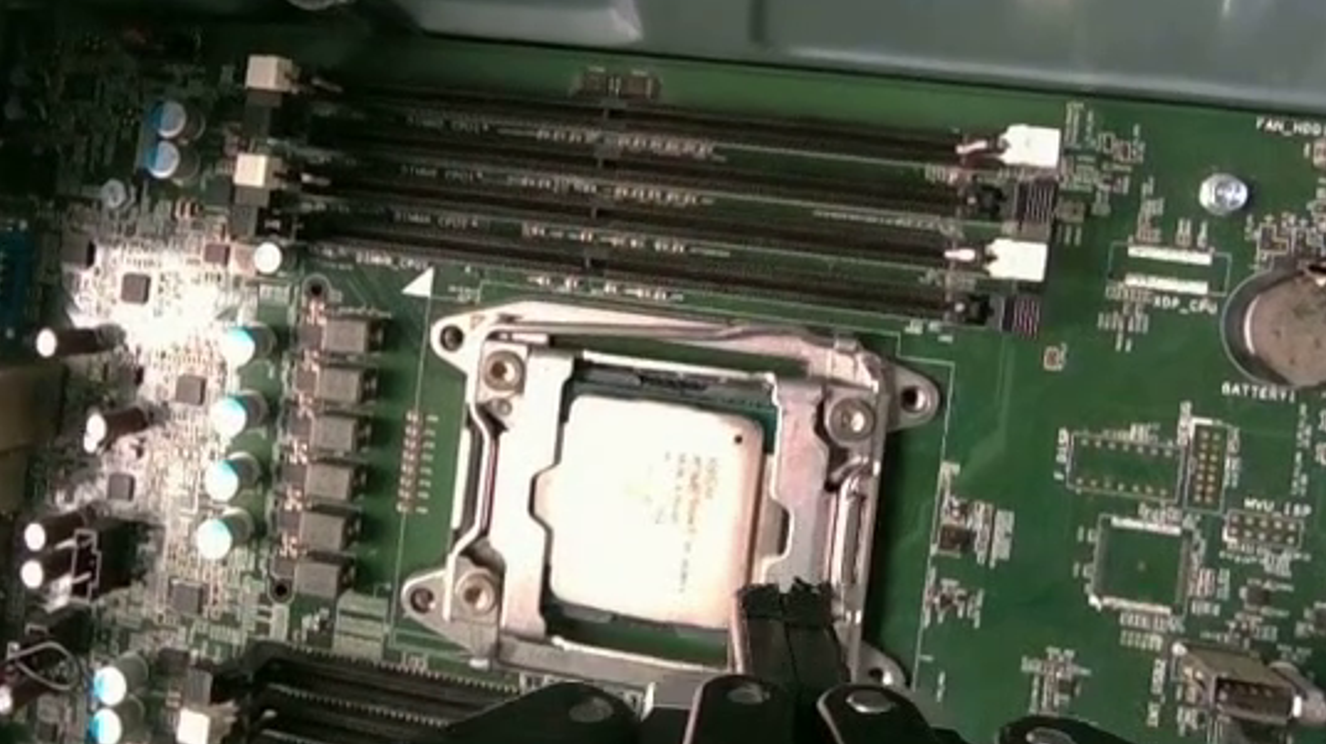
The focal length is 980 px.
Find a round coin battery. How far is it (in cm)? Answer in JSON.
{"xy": [1292, 325], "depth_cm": 17.5}
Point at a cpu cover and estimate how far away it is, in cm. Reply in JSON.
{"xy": [822, 490], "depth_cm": 18.7}
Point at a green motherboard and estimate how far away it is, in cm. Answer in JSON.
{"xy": [1102, 500], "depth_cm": 18.6}
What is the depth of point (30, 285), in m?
0.222
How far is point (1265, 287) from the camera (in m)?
0.177
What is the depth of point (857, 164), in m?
0.192
